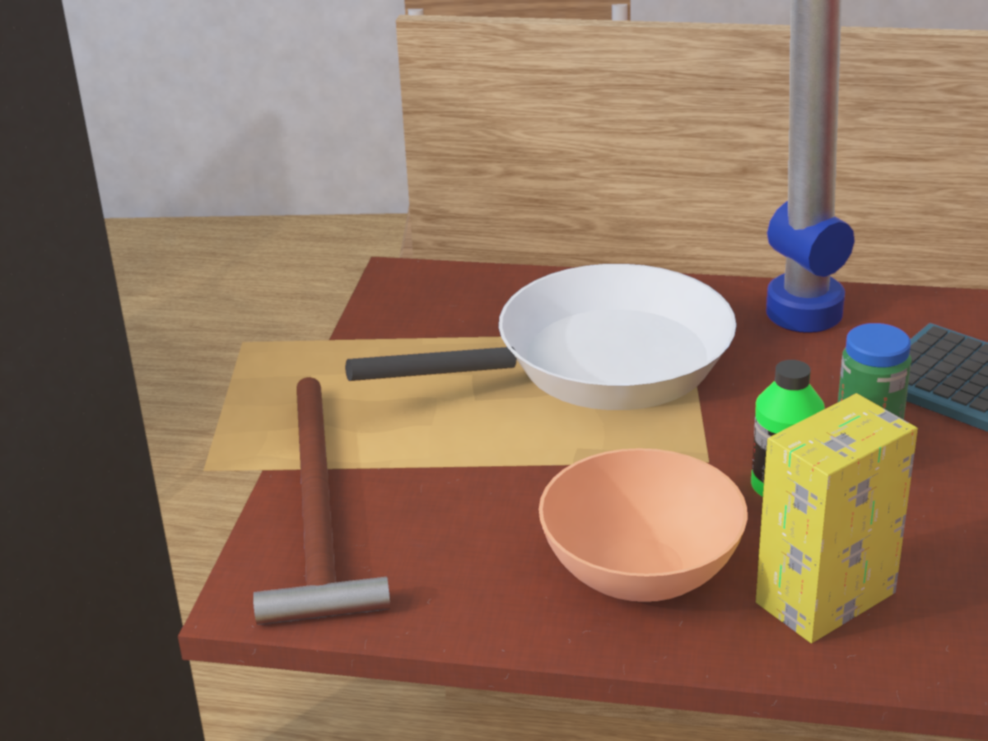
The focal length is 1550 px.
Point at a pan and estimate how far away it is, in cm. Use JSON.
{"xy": [594, 337], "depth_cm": 162.6}
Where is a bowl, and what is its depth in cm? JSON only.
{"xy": [642, 522], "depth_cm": 135.3}
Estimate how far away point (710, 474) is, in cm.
132.8
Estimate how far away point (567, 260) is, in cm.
203.2
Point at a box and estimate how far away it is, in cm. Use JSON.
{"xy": [834, 515], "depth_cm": 117.0}
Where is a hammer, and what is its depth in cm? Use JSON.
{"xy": [318, 536], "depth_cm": 132.8}
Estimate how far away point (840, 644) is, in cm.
122.9
